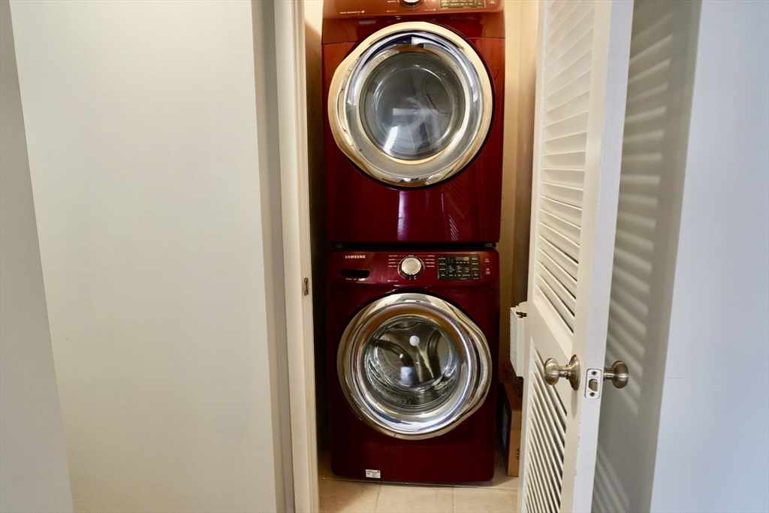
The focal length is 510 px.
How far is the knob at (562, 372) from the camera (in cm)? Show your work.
Edges: (543, 372), (580, 372)
Physical size ≈ 7.2 cm
Size in the image = 580 − 543 = 37 px
Depth = focal length × physical size / size in the image = 510 × 7.2 / 37 = 99.2 cm
